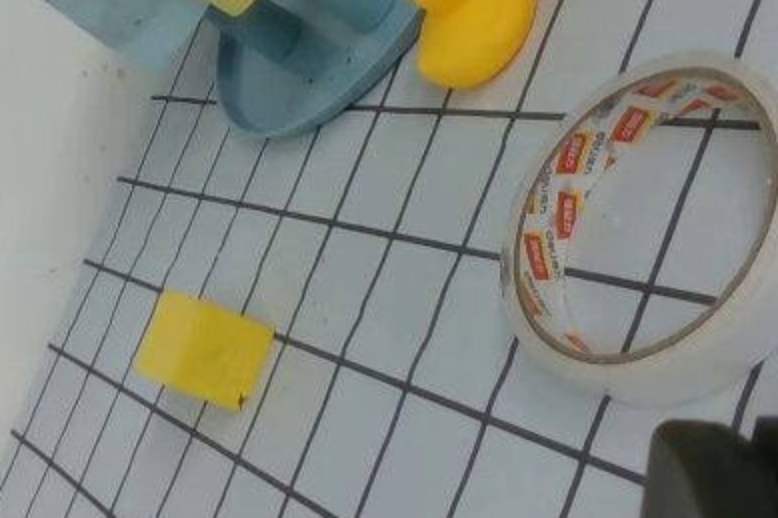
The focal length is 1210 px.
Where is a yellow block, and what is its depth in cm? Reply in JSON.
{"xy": [201, 349], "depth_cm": 46.0}
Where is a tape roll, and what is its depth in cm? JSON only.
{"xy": [771, 295], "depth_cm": 28.3}
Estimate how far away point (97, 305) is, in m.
0.636
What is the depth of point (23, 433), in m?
0.646
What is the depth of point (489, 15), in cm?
41.2
